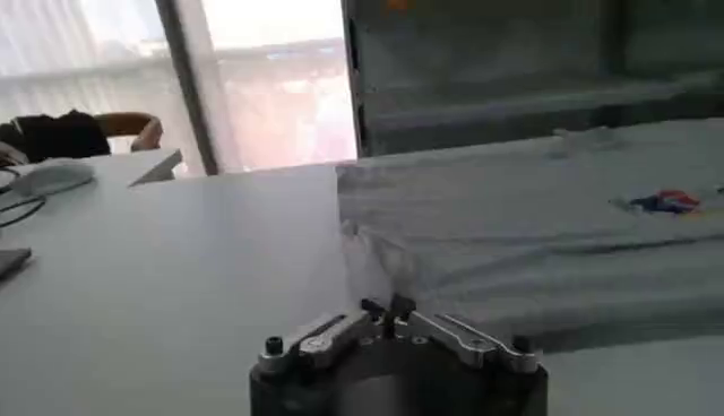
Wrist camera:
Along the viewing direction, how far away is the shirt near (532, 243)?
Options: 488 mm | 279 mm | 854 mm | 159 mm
279 mm
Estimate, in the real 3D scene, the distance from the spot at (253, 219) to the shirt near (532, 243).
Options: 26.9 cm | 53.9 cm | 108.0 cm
26.9 cm
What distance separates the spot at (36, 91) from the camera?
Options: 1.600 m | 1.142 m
1.600 m
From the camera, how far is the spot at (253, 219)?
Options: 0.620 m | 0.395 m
0.395 m
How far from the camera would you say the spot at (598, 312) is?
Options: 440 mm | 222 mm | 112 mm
222 mm
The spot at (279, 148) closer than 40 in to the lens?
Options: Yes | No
No
